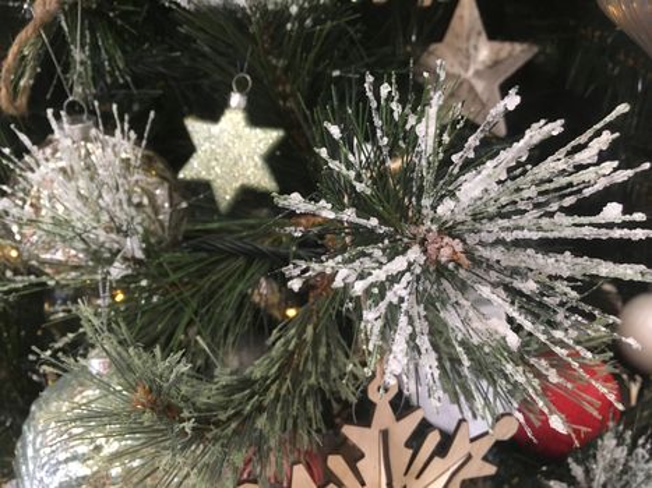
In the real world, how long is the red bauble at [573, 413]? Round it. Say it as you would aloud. six centimetres
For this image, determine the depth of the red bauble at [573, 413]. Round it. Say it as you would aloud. fifty-nine centimetres
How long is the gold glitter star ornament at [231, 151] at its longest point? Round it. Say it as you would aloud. seven centimetres
